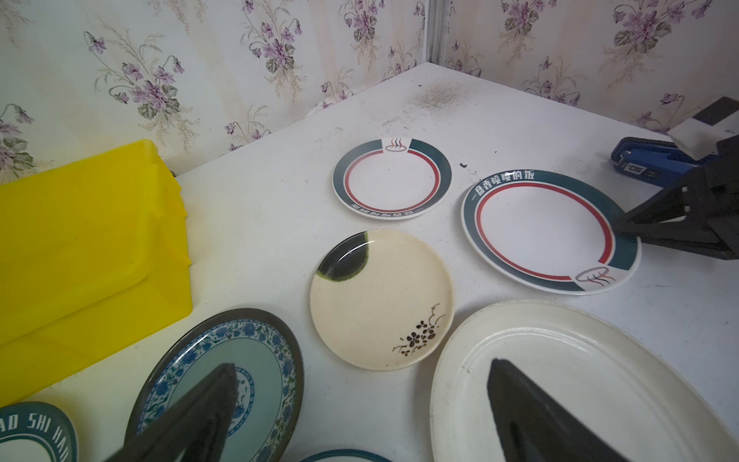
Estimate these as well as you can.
**To push the green-rimmed plate at x=537, y=218 aside, should the gripper travel along the left or right part of the frame?**
Right

**If the camera had to face away from the green-rimmed plate at x=537, y=218, which way would it rotate, left or right?**
Left

**Pulling the teal patterned plate at x=244, y=337 to centre it in the picture: is the leading edge its right or left side?**
Right

